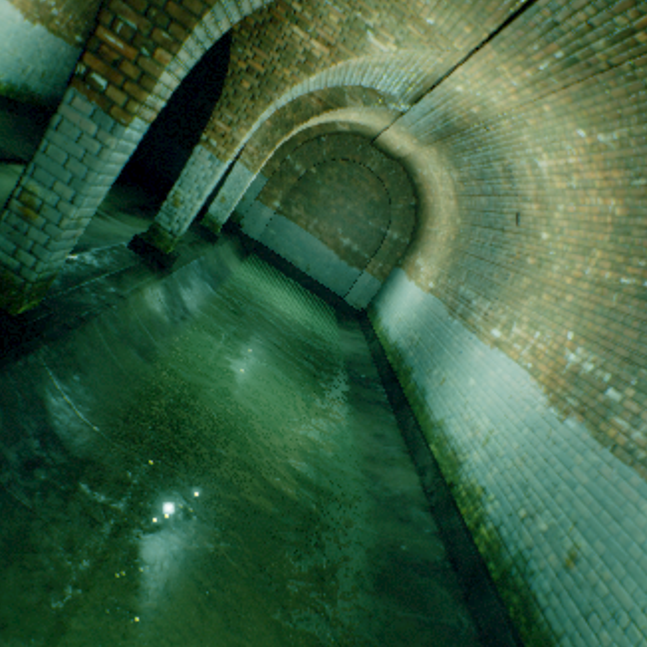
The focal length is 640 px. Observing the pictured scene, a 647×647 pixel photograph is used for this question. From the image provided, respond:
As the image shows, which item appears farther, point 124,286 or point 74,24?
point 74,24

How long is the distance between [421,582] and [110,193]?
39.8 feet

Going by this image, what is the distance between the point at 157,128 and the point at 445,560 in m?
16.1

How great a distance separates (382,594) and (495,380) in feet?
12.1

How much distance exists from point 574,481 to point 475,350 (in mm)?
4013

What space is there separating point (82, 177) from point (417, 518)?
4932 mm

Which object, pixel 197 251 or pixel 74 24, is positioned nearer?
pixel 197 251

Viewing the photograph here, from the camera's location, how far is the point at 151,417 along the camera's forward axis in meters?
5.78

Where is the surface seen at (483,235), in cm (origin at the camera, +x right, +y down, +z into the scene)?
(284, -156, 1151)

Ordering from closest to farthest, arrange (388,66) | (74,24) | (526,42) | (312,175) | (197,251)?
(526,42)
(388,66)
(197,251)
(74,24)
(312,175)

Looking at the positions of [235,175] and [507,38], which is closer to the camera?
[507,38]

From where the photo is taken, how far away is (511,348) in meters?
8.37

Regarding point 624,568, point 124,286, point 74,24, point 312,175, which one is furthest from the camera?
point 312,175

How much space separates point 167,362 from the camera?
7182 millimetres

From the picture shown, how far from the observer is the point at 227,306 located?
37.6ft

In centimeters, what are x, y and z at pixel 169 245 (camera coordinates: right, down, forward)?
(-229, -115, 940)

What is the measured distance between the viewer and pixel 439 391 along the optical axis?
32.1 ft

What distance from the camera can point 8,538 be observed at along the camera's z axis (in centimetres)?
339

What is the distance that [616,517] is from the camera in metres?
4.88

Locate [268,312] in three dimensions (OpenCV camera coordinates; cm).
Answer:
(-123, -22, 1406)

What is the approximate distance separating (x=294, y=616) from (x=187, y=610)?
1.00 metres

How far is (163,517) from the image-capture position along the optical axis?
477cm

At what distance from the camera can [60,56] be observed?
14175 millimetres
